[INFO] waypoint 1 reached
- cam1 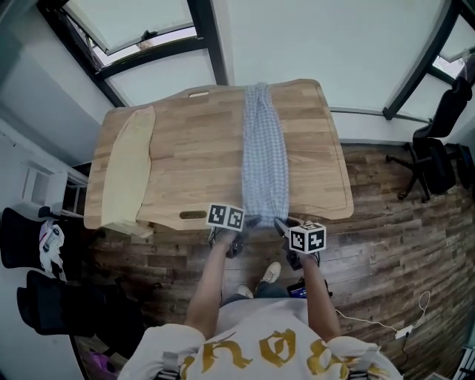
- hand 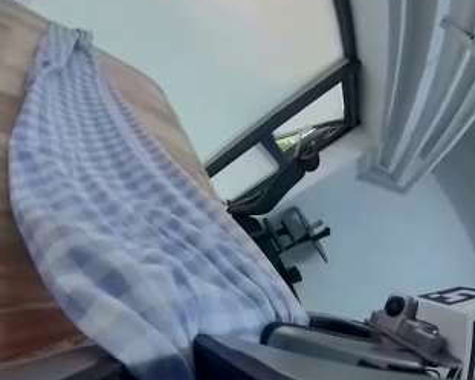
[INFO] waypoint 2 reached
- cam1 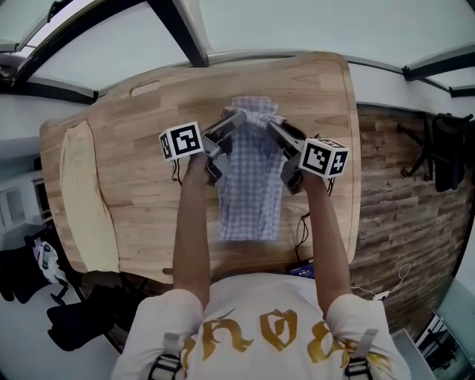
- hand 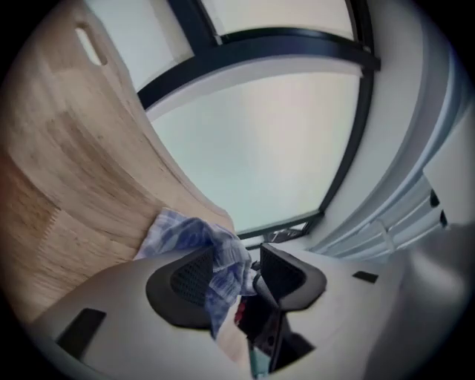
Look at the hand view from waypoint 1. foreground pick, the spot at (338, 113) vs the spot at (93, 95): the spot at (93, 95)
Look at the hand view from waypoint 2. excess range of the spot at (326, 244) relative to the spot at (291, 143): 44 inches
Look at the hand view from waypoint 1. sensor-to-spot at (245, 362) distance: 3 inches
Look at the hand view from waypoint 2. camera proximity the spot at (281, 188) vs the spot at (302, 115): the spot at (302, 115)
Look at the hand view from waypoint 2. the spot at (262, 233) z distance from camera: 61 inches
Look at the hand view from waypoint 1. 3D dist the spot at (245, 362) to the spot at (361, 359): 4 inches
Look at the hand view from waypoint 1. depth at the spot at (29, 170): 6 inches
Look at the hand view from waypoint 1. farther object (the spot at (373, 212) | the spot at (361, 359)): the spot at (373, 212)
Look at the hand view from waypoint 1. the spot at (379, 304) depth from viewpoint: 106 inches
